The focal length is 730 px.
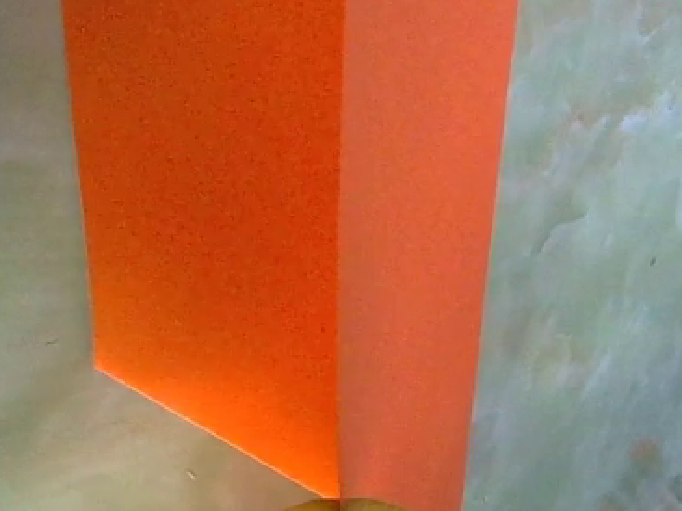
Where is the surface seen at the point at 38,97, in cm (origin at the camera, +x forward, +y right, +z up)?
(9.0, -3.7, 1.9)

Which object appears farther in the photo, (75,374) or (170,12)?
(75,374)

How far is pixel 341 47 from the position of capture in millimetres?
73

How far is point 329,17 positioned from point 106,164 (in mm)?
37

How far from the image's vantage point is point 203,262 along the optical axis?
0.292 ft

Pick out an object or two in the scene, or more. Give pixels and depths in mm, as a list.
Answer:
- paper (298,155): 79 mm

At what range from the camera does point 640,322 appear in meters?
0.273

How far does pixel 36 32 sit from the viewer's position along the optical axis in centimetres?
8.7

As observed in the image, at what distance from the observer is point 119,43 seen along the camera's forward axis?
8.6cm

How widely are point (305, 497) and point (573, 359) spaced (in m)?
0.120

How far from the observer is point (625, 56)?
20.5 cm

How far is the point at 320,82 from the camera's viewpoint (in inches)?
2.96

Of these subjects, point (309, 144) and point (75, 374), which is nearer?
point (309, 144)

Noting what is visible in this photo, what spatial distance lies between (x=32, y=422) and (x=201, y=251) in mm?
37

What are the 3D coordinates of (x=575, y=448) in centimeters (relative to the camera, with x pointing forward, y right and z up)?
(26.0, 8.4, -6.9)

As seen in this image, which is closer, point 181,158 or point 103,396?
point 181,158

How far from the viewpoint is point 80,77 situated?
0.298ft

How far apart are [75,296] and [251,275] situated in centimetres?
3.0
